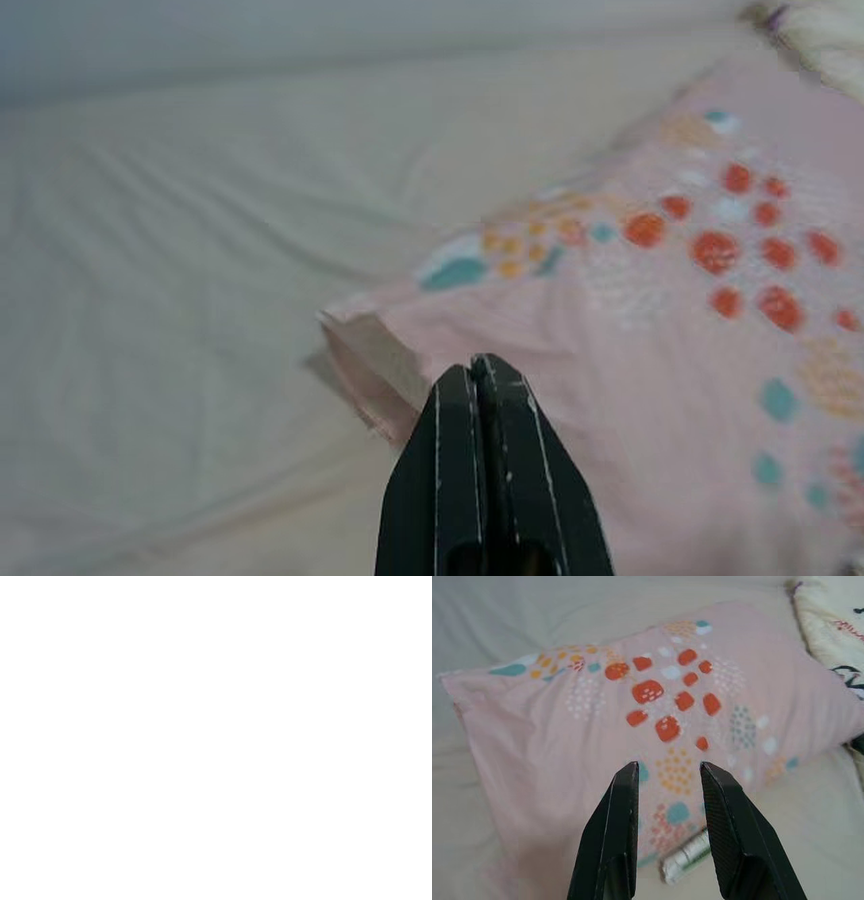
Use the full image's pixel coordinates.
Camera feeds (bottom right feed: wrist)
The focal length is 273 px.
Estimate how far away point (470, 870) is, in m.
0.349
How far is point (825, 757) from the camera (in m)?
0.511
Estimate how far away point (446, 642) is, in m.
0.573
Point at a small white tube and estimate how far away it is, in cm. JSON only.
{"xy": [687, 854], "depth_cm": 37.2}
